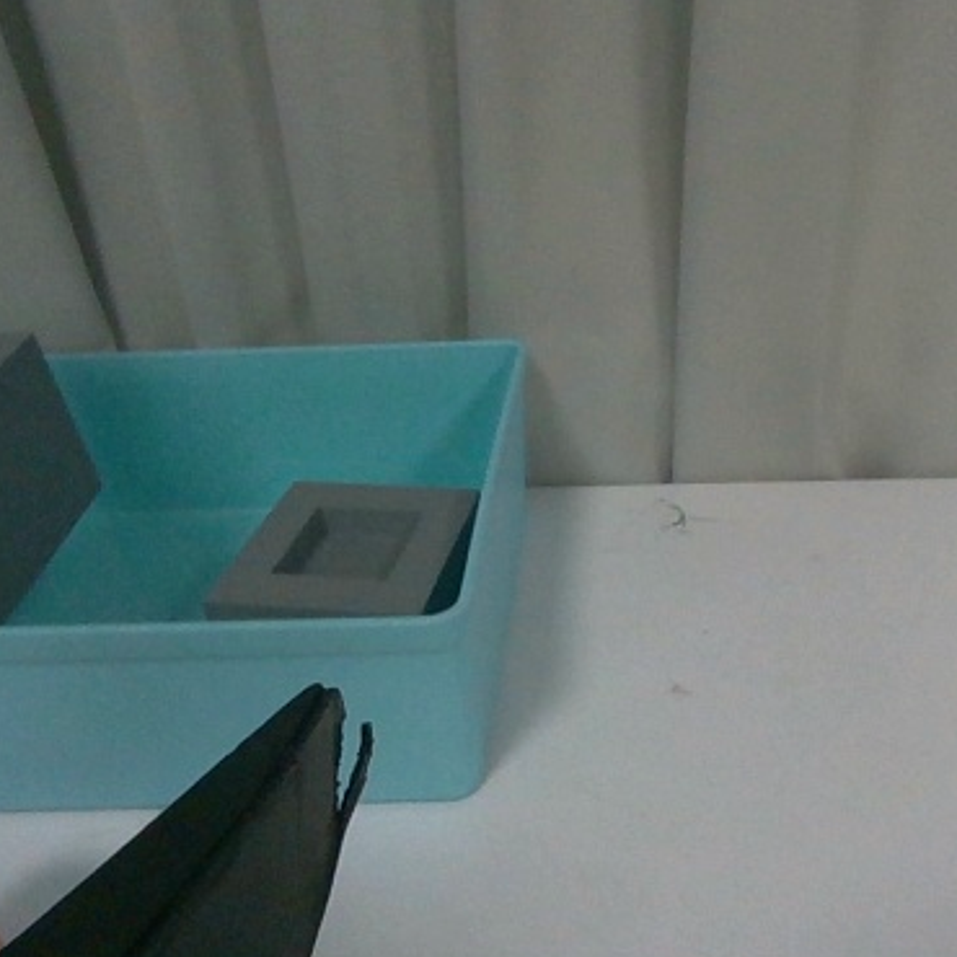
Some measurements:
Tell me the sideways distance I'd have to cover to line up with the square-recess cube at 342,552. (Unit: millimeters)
136 millimetres left
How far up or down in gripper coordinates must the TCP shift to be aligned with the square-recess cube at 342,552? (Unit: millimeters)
188 millimetres down
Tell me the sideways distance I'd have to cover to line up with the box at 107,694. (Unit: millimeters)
203 millimetres left
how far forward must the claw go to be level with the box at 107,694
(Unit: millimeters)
207 millimetres
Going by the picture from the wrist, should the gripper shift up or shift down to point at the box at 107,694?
Down
